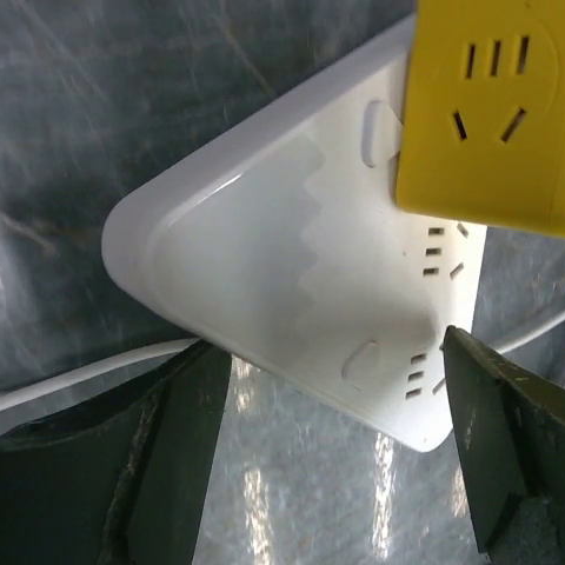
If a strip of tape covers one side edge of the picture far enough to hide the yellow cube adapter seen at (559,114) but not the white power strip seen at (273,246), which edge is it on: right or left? right
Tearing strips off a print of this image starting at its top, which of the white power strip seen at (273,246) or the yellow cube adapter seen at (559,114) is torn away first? the yellow cube adapter
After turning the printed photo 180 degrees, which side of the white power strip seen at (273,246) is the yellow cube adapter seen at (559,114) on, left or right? left
